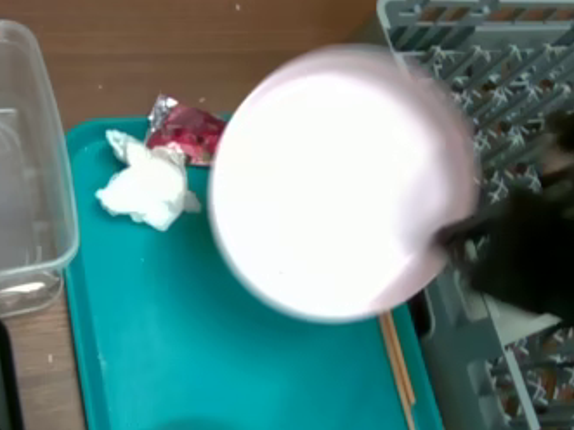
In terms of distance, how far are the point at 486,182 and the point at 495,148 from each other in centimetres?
4.0

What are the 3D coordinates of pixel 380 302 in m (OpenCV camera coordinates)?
(0.067, 0.063, 0.404)

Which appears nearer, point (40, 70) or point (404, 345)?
point (40, 70)

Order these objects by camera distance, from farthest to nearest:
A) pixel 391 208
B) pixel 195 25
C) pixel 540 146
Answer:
pixel 540 146
pixel 195 25
pixel 391 208

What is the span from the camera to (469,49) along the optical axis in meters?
0.68

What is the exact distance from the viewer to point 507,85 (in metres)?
0.70

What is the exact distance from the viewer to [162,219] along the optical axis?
0.48 m

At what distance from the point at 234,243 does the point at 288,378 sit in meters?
0.17

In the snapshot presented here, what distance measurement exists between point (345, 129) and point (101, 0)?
0.31 metres

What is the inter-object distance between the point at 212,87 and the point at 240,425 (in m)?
0.32

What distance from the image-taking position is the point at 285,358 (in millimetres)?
493

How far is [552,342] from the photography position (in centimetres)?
59.4

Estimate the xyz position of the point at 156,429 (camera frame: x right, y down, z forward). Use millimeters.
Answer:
(-103, 170, 434)

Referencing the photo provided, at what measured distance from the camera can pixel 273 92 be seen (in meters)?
0.39

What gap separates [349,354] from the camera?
0.52 metres

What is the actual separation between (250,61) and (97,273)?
277 millimetres

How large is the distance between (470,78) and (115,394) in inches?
20.53

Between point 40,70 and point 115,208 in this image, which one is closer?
point 40,70

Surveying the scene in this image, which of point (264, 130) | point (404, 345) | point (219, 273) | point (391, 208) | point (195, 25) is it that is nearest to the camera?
point (264, 130)

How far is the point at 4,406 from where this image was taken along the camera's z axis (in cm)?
40.1

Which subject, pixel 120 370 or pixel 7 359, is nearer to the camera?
pixel 7 359

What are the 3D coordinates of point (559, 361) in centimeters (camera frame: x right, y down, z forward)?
(28.5, 15.4, 58.0)

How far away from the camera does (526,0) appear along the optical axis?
0.64 m
